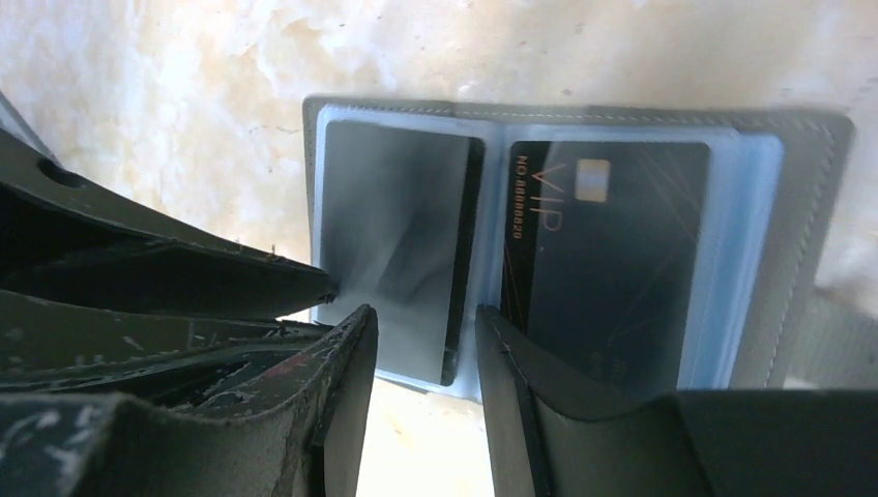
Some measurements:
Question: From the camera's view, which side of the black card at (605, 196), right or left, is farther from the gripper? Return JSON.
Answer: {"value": "right"}

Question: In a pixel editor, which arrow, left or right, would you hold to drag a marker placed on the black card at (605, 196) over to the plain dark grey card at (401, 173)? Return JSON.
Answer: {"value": "left"}

